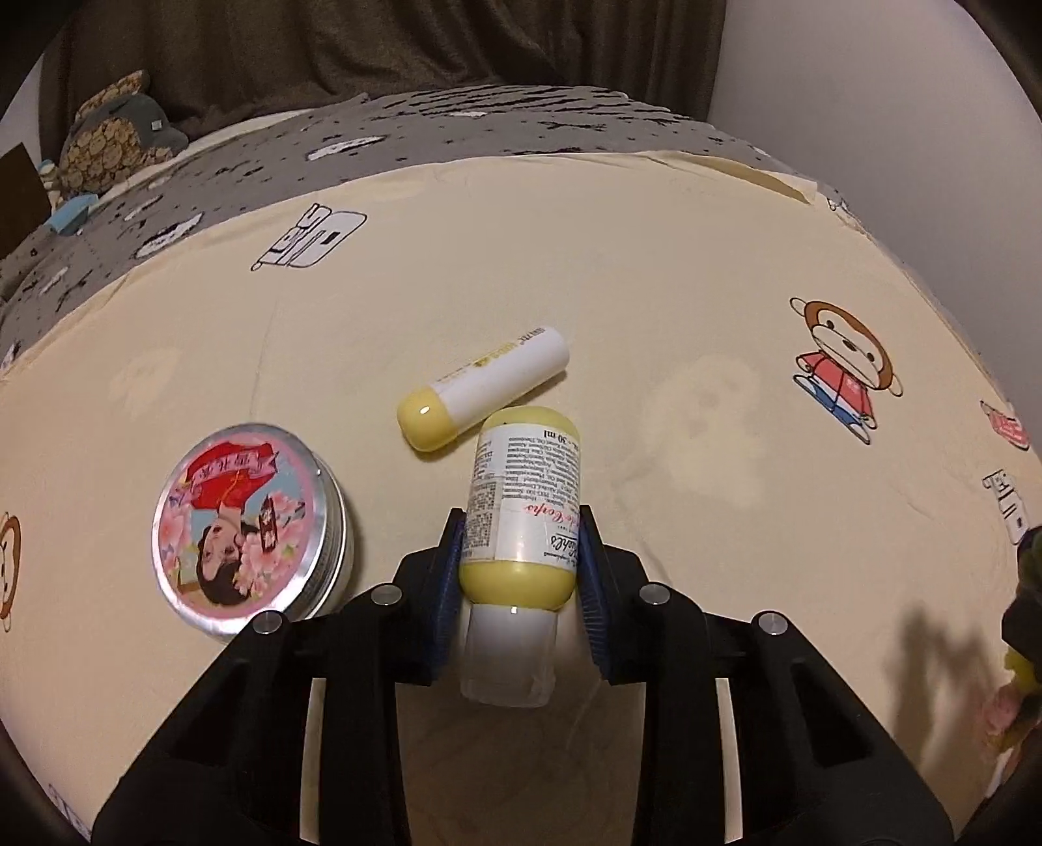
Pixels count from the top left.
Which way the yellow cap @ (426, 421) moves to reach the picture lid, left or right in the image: left.
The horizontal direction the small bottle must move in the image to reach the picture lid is left.
